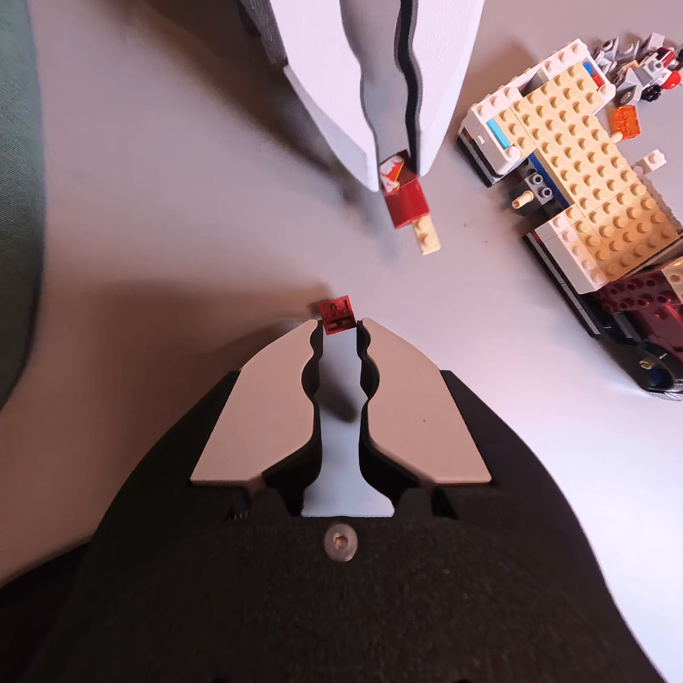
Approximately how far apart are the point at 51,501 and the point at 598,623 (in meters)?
0.225

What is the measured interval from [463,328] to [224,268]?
0.134 meters

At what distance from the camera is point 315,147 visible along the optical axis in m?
0.159

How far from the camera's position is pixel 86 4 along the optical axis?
16.0 centimetres

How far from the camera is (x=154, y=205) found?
6.20 inches

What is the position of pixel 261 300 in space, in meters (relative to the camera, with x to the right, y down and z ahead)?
(-0.043, -0.022, 0.156)

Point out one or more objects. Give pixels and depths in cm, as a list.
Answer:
- small red brick [337, 314]: 14.6 cm

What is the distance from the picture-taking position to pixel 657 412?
154 mm

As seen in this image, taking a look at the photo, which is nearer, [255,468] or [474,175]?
[255,468]

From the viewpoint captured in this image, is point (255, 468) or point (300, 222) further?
point (300, 222)

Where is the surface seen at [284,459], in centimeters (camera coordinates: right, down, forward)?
(-1.3, 2.8, 6.7)

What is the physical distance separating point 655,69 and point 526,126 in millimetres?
79

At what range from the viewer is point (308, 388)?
3.93 inches

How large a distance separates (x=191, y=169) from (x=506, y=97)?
0.542 feet

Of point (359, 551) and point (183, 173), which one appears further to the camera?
point (183, 173)

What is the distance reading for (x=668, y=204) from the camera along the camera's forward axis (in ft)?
0.517

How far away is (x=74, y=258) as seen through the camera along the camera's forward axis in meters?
0.157

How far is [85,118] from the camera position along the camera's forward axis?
159 millimetres
